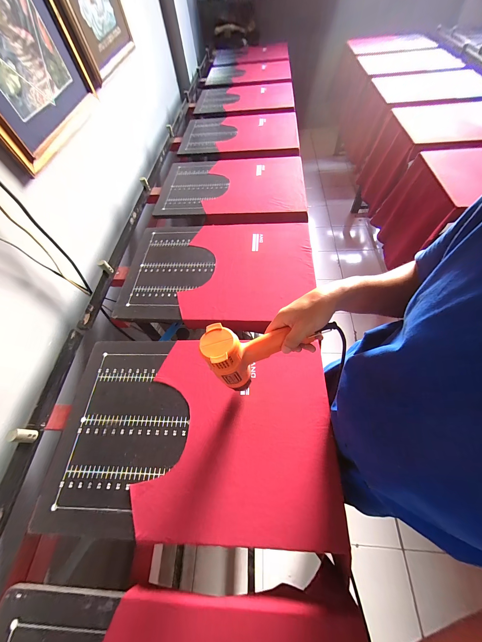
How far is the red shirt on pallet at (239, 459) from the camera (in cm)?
48.8
